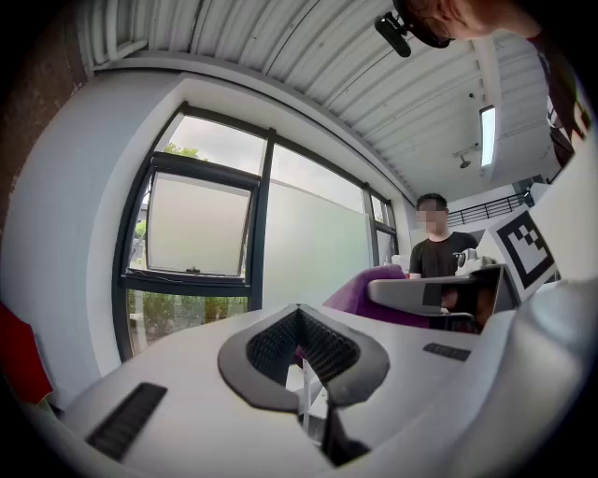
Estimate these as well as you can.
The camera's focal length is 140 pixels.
Q1. Determine the distance from point (216, 217) to point (361, 304).
a) 1.15 m b) 0.53 m c) 2.52 m
A1. a

Q2. Measure how far point (282, 212) and point (391, 147) are from each other.
a) 3.91 m b) 15.99 m c) 1.93 m d) 7.91 m
A2. c

Q3. Could you check which is nearer to the camera, point (282, 212) or point (361, 304)?
a) point (361, 304) b) point (282, 212)
A3. a

Q4. What's the camera depth reading for point (264, 293)?
a) 1.01 m b) 1.93 m c) 3.66 m d) 6.97 m
A4. a

Q5. More than 0.8 m between the camera and point (368, 166)?
a) No b) Yes
A5. b

